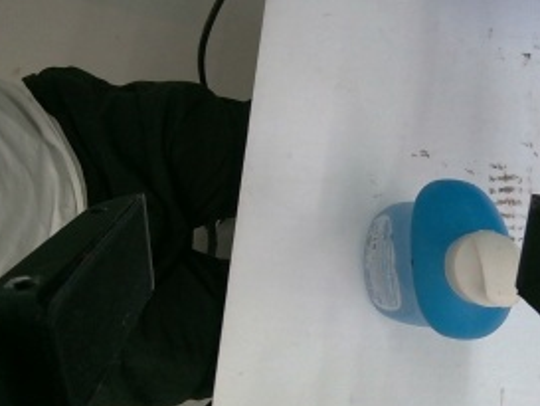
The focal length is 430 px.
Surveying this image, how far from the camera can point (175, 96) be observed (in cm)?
51.1

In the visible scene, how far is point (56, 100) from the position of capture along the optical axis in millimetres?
489

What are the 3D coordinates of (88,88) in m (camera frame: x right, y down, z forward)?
(-0.208, -0.132, 0.501)

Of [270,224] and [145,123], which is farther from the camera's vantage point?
[145,123]

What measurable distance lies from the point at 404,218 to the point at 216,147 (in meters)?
0.29

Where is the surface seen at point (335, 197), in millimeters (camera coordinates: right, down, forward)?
(59, -6, 384)

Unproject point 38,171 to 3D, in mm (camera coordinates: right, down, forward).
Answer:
(-230, -32, 439)

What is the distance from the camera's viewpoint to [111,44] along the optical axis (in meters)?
1.15

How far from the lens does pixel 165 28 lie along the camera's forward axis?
1152mm

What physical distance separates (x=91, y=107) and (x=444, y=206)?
0.41m

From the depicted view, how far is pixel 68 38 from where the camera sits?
1163 mm

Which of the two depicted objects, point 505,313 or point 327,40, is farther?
point 327,40

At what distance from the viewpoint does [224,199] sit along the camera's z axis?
51.9 cm

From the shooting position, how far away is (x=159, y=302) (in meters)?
0.47

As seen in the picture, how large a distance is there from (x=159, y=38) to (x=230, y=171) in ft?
2.60

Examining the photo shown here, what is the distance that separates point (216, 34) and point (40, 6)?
49.5cm

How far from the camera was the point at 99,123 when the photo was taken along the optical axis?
0.48 m

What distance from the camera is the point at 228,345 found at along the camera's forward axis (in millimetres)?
369

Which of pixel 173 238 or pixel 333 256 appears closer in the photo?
pixel 333 256

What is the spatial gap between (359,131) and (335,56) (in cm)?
7.8

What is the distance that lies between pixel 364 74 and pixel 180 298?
0.30m

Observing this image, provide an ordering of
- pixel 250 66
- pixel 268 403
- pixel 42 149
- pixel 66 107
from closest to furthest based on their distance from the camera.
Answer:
1. pixel 268 403
2. pixel 42 149
3. pixel 66 107
4. pixel 250 66

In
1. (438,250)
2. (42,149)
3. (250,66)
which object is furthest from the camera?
(250,66)
